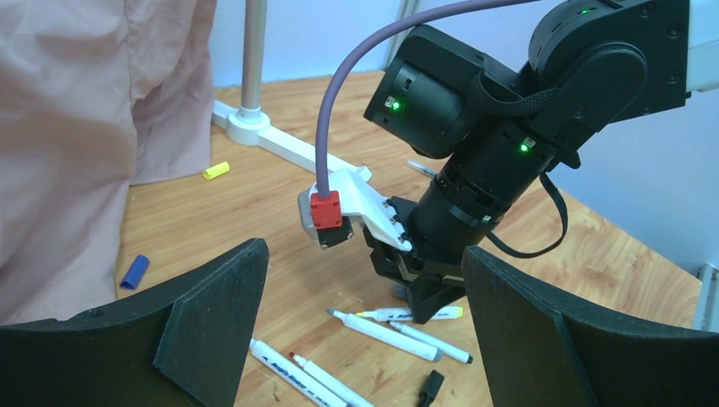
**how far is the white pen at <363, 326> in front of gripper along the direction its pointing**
Approx. 5.1 cm.

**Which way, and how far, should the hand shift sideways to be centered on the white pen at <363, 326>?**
From here, 0.3 cm left.

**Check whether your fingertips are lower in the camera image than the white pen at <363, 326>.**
No.

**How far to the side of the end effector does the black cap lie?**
It comes to 5.4 cm right.

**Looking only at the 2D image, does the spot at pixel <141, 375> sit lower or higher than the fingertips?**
The spot at pixel <141, 375> is lower in the 2D image.

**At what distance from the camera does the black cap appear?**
The camera is 30.0 cm from the black cap.

